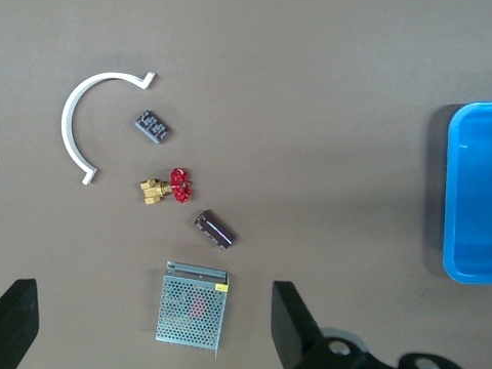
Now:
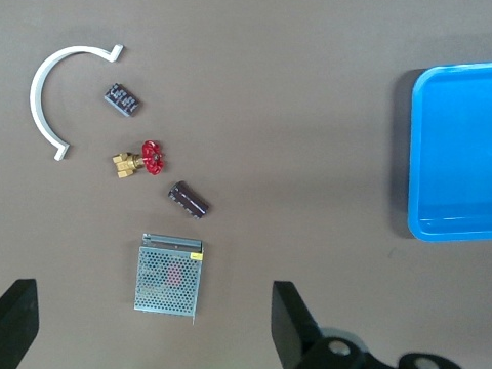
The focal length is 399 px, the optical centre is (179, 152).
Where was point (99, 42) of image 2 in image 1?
[132, 69]
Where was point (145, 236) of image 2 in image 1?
[169, 264]
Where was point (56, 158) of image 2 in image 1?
[84, 182]
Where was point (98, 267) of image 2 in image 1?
[120, 293]
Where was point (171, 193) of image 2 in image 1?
[198, 221]
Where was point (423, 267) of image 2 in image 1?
[459, 309]
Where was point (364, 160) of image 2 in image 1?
[397, 195]
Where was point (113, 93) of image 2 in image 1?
[143, 120]
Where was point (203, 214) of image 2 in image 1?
[229, 245]
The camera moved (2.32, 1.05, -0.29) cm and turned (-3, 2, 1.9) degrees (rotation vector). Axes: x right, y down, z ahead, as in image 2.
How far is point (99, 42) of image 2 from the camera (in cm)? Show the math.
Match in image 1: (132, 69)
Lens distortion: small
Without the rotation = (132, 69) rotated by (3, -2, -1.9) degrees = (114, 48)
Disparity in x = 114 − 99 = 15 px
Pixels from centre = 114 − 179 = -65 px
Depth = (focal length × move right − pixels from centre × move ahead) / disparity = (399 × 2.32 − (-65) × (-0.29)) / 15 = (925.68 − 18.85) / 15 = 906.83 / 15 = 60.5 cm
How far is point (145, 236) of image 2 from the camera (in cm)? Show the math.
Match in image 1: (169, 264)
Lens distortion: small
Without the rotation = (169, 264) rotated by (3, -2, -1.9) degrees = (159, 242)
Disparity in x = 159 − 145 = 14 px
Pixels from centre = 159 − 179 = -20 px
Depth = (focal length × move right − pixels from centre × move ahead) / disparity = (399 × 2.32 − (-20) × (-0.29)) / 14 = (925.68 − 5.8) / 14 = 919.88 / 14 = 65.7 cm
